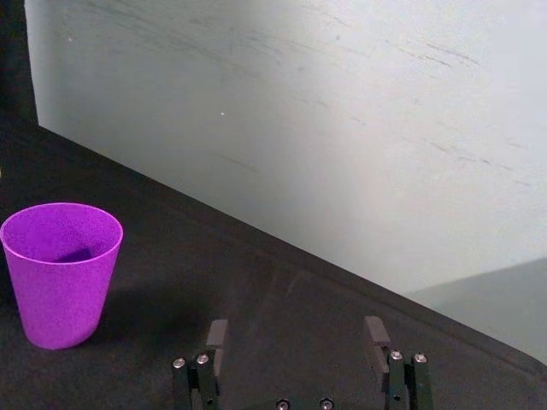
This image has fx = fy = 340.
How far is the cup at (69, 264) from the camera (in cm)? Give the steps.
Actual size ≈ 9.5 cm
Edge pixels: (53, 203), (88, 337)
Apparent size = √((88 - 53)² + (337 - 203)²) = 138 px
Depth = focal length · actual size / apparent size = 340 · 9.5 / 138 = 23.4 cm
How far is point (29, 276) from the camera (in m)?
0.181
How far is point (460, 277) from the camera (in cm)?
68.6
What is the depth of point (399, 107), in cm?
61.1
